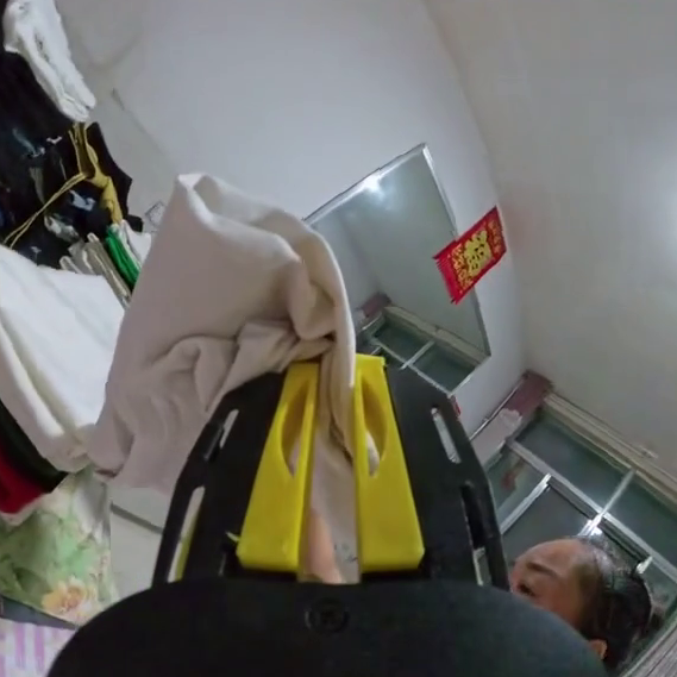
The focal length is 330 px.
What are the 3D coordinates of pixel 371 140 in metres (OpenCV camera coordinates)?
(0.182, -1.115, 1.707)

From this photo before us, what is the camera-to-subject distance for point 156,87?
116.1 cm

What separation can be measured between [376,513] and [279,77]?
1897mm

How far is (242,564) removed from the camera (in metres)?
0.058

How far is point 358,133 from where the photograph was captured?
5.448 feet

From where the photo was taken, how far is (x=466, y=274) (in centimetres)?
222.7

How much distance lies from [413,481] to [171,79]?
184.0 cm

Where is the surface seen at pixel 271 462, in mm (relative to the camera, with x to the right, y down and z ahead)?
(-17, 31, 79)

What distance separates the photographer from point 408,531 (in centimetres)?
6.3

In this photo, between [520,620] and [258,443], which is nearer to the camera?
[520,620]

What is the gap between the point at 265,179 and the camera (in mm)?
1584

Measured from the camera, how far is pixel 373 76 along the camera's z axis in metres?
1.535

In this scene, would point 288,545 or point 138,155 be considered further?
point 138,155

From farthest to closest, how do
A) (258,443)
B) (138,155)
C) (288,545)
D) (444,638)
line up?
(138,155) → (258,443) → (288,545) → (444,638)

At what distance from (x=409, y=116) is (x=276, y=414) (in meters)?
2.145

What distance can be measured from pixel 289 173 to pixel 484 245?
1.426 metres

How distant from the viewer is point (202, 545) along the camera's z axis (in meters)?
0.060

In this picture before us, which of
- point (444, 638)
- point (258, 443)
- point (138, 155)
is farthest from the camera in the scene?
point (138, 155)

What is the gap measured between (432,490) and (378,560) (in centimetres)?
2.2

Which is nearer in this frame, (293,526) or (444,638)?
(444,638)

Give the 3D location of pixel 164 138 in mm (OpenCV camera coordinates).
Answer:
(-807, -935, 1285)

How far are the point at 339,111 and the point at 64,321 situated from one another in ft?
5.717

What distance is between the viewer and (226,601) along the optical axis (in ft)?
0.149
